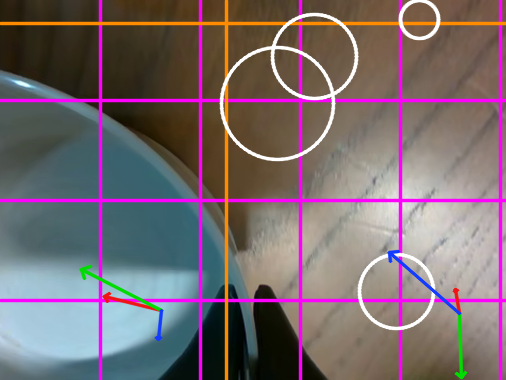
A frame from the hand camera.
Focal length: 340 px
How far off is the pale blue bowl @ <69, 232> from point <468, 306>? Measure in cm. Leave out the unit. 14.1
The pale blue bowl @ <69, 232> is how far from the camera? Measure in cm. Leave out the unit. 10.2
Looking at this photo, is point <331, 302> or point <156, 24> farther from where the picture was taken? point <331, 302>
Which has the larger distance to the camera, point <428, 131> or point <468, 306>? point <468, 306>
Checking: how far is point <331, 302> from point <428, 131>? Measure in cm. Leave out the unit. 6.5
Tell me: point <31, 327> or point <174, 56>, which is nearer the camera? point <174, 56>
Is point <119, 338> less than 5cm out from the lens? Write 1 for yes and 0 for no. 0
